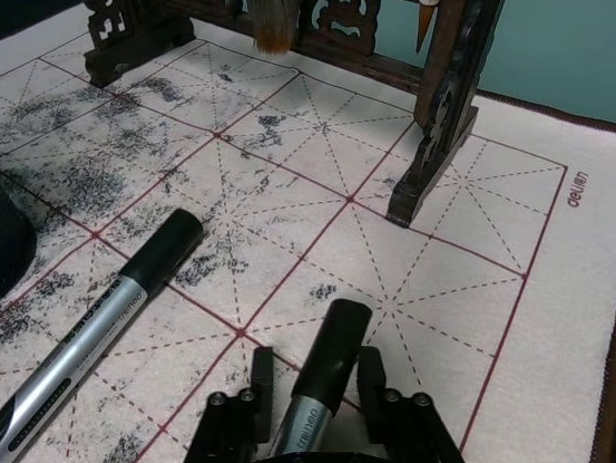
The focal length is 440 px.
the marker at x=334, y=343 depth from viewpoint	17.8 cm
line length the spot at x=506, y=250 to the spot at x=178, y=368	17.1 cm
